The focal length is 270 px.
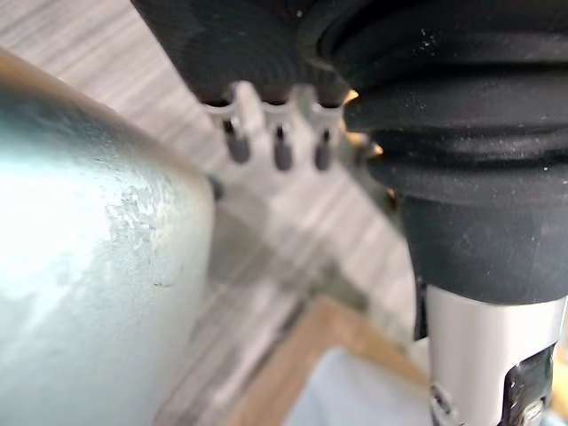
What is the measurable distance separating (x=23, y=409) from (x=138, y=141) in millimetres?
79

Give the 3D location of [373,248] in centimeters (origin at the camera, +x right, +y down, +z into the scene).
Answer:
(21.3, 7.3, 71.9)

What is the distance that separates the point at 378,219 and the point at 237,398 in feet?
1.755

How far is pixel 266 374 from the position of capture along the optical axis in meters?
0.566

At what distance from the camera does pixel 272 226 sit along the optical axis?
23.39 inches

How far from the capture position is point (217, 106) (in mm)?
133

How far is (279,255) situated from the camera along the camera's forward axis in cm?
60.4

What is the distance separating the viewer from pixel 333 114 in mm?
130

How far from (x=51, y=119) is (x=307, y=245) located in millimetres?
580

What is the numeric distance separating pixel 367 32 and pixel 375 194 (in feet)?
2.257

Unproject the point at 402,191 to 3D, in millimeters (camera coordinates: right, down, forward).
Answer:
(26, -7, 65)

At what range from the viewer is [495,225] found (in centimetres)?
5.4

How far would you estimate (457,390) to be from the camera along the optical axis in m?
0.069

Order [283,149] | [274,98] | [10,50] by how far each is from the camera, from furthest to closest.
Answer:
[10,50] → [283,149] → [274,98]

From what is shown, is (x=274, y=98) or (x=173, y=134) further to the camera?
(x=173, y=134)

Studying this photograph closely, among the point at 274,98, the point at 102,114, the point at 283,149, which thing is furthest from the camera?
the point at 283,149

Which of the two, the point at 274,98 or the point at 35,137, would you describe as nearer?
the point at 35,137

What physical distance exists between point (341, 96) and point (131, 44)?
0.537 m

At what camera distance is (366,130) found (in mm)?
71

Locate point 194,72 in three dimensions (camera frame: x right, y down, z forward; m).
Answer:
(-0.036, -0.055, 0.099)

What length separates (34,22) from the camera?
16.44 inches

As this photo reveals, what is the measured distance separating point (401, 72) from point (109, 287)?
8.9 cm

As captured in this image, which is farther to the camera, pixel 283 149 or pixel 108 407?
pixel 283 149
